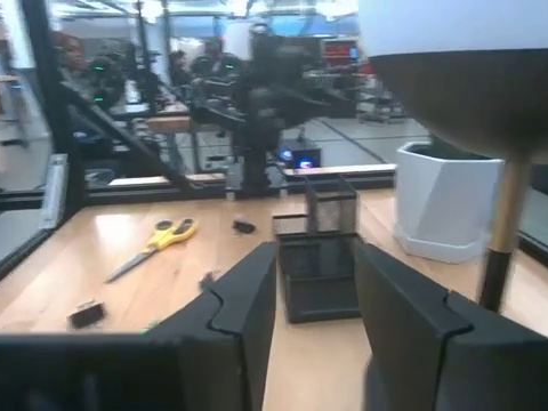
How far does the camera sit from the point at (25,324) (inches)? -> 16
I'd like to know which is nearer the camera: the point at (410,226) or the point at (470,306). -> point at (470,306)
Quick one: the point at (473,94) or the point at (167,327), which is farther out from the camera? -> point at (473,94)
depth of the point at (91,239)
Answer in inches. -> 24
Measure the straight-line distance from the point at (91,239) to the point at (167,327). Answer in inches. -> 24
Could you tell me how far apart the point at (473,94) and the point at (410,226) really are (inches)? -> 15
